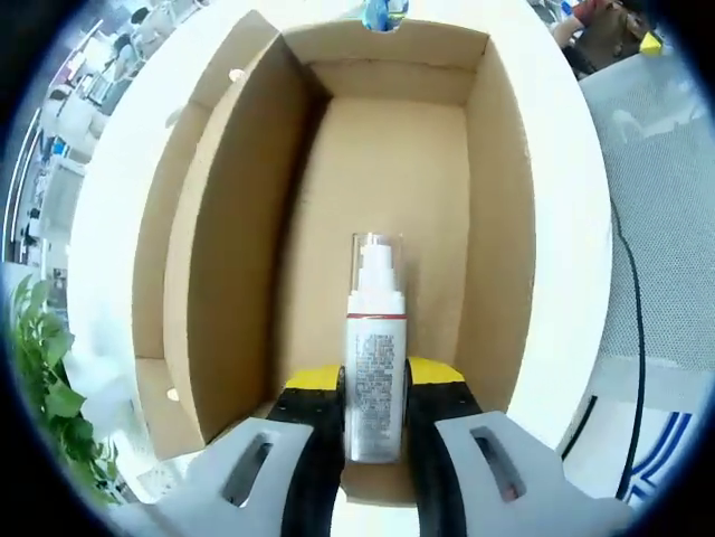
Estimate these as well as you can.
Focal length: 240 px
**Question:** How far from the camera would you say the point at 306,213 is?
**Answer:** 17.8 cm, roughly.

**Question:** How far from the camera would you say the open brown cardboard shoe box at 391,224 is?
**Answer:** 17.2 cm, roughly.

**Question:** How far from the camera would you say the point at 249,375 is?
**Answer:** 14.2 cm, roughly.

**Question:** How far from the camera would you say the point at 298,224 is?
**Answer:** 17.8 cm, roughly.

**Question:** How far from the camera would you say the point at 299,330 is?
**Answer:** 17.1 cm, roughly.

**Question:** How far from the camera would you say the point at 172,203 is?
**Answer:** 19.0 cm, roughly.

